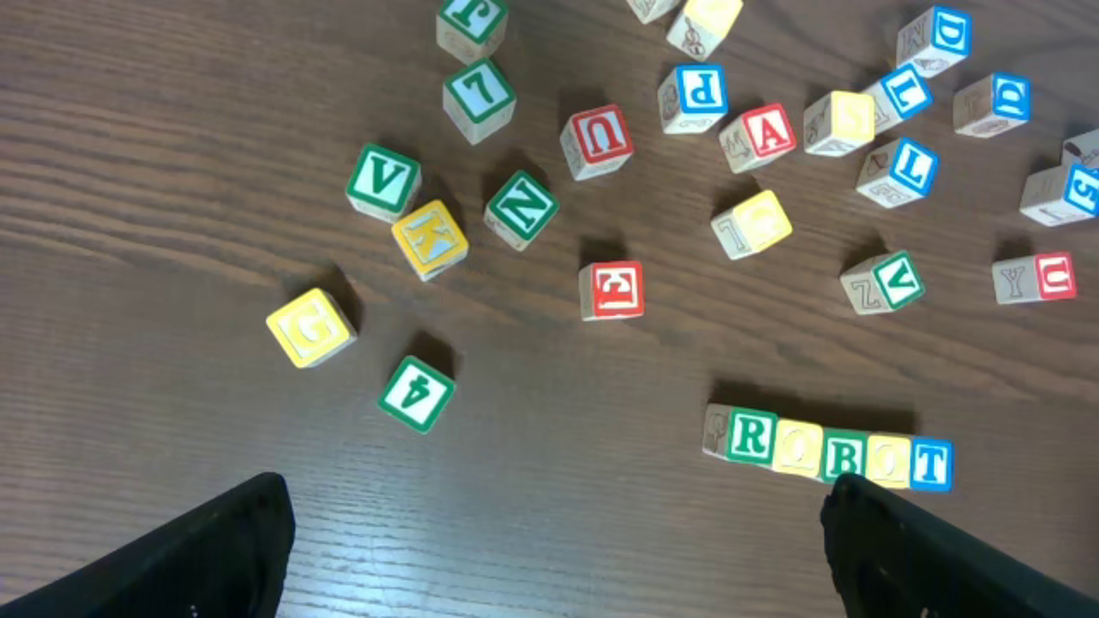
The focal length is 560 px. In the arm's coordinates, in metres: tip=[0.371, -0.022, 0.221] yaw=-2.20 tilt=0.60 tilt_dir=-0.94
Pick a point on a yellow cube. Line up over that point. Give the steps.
Yellow cube: pixel (311, 327)
Going straight down, the gripper lands at: (467, 412)
Offset right in the picture: about -0.080 m
Offset up in the picture: about 0.045 m
Picture right, in the arm's axes = (cos(yaw), sin(yaw)) = (cos(-2.20), sin(-2.20)) = (-0.589, -0.808)
Picture up, in the arm's axes = (-sin(yaw), cos(yaw)) = (0.808, -0.589)
Move = offset right * picture right + offset up * picture up = -0.080 * (-0.589, -0.808) + 0.045 * (0.808, -0.589) = (0.083, 0.038) m
New position = tip + move = (0.371, -0.022) + (0.083, 0.038) = (0.454, 0.016) m
Length of the move = sqrt(0.083^2 + 0.038^2) = 0.091 m
Already lined up (within 0.02 m)? 0.091 >= 0.02, so no
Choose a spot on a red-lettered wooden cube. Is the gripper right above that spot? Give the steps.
Red-lettered wooden cube: pixel (596, 145)
Going straight down, the gripper lands at: (467, 412)
Offset right in the picture: about 0.065 m
Offset up in the picture: about 0.151 m
Picture right, in the arm's axes = (cos(yaw), sin(yaw)) = (cos(-2.20), sin(-2.20)) = (-0.589, -0.808)
Picture up, in the arm's axes = (-sin(yaw), cos(yaw)) = (0.808, -0.589)
Move = offset right * picture right + offset up * picture up = 0.065 * (-0.589, -0.808) + 0.151 * (0.808, -0.589) = (0.084, -0.141) m
New position = tip + move = (0.371, -0.022) + (0.084, -0.141) = (0.455, -0.163) m
Length of the move = sqrt(0.084^2 + (-0.141)^2) = 0.164 m
Lined up (within 0.02 m)? 0.164 >= 0.02, so no
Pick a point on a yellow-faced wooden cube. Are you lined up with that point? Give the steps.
Yellow-faced wooden cube: pixel (799, 436)
Going straight down, the gripper lands at: (467, 412)
Offset right in the picture: about 0.189 m
Offset up in the picture: about -0.012 m
Picture right, in the arm's axes = (cos(yaw), sin(yaw)) = (cos(-2.20), sin(-2.20)) = (-0.589, -0.808)
Picture up, in the arm's axes = (-sin(yaw), cos(yaw)) = (0.808, -0.589)
Move = offset right * picture right + offset up * picture up = 0.189 * (-0.589, -0.808) + (-0.012) * (0.808, -0.589) = (-0.121, -0.146) m
New position = tip + move = (0.371, -0.022) + (-0.121, -0.146) = (0.250, -0.168) m
Length of the move = sqrt((-0.121)^2 + (-0.146)^2) = 0.190 m
Lined up (within 0.02 m)? 0.190 >= 0.02, so no
